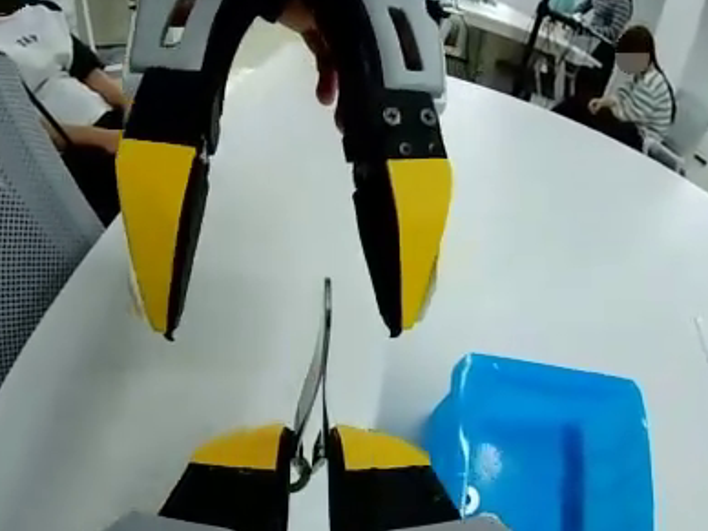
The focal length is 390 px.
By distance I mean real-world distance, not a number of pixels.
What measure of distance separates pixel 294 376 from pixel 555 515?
172mm

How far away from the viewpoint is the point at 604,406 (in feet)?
0.58

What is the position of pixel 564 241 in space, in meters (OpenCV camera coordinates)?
(0.204, -0.021, 0.332)

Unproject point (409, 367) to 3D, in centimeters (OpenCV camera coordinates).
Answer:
(3.3, 5.9, 21.7)

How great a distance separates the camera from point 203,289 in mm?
225

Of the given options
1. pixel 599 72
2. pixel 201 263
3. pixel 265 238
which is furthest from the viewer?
pixel 599 72

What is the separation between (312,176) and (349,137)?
0.21 m

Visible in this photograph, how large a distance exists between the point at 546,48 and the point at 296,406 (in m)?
2.12

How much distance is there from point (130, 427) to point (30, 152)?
0.616ft

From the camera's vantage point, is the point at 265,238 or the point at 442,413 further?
the point at 265,238

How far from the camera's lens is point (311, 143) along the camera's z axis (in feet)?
1.18

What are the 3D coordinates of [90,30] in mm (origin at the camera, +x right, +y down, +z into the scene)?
(-1760, -1622, 1807)

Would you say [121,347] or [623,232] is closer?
[121,347]

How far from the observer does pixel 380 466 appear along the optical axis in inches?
3.36

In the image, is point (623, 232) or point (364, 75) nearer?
point (364, 75)

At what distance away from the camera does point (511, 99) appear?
0.59 metres

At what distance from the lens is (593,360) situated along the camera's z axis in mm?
243

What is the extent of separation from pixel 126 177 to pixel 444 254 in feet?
0.78

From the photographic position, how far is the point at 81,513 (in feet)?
0.39

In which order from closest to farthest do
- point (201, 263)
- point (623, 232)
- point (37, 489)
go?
point (37, 489) < point (201, 263) < point (623, 232)

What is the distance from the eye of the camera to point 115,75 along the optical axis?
74.9cm

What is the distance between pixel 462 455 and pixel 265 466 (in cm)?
8.7

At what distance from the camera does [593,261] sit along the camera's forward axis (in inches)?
12.70
